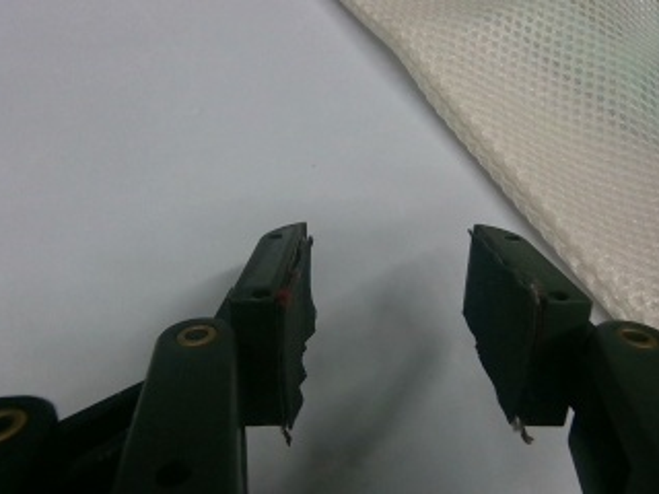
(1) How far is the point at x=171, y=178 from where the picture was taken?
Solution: Around 0.142 metres.
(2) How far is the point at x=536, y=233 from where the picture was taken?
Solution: Around 0.139 metres.
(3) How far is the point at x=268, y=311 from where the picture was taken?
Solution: Around 0.072 metres.
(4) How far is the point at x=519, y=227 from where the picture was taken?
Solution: Around 0.140 metres.
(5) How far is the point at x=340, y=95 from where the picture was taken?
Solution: Around 0.164 metres.
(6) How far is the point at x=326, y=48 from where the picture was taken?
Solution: Around 0.177 metres.
